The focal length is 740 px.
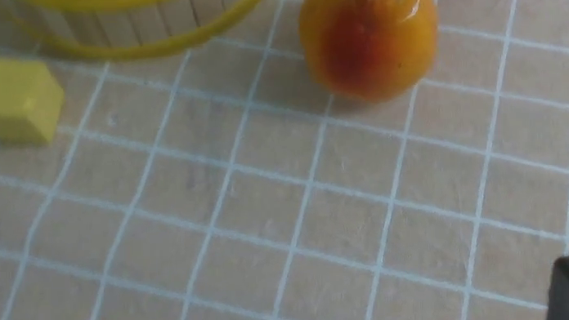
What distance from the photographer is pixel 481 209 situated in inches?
16.42

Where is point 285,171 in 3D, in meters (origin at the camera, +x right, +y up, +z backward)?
(0.001, -0.007, -0.439)

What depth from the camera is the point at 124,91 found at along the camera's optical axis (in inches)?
18.59

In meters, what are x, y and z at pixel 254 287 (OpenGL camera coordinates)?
(-0.016, -0.071, -0.412)

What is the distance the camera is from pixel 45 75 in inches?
17.46

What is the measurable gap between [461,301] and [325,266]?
0.075 m

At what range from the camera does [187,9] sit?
443 mm

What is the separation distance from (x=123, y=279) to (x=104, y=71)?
0.140m

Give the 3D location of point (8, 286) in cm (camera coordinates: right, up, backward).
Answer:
(-15.6, -7.1, -42.9)

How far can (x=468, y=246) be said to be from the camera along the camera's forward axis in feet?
1.344

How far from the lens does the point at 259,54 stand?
0.473 m

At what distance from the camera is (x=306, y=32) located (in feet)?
1.363

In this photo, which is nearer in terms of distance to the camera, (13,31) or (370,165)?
(370,165)

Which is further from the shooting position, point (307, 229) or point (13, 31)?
point (13, 31)

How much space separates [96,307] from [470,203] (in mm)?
218

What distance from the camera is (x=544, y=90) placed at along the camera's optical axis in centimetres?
44.3

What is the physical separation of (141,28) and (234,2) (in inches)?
2.36

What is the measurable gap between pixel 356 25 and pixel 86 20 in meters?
0.165

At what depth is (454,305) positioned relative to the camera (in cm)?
39.6

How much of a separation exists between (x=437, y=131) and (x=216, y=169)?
0.440 ft

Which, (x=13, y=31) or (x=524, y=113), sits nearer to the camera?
(x=524, y=113)
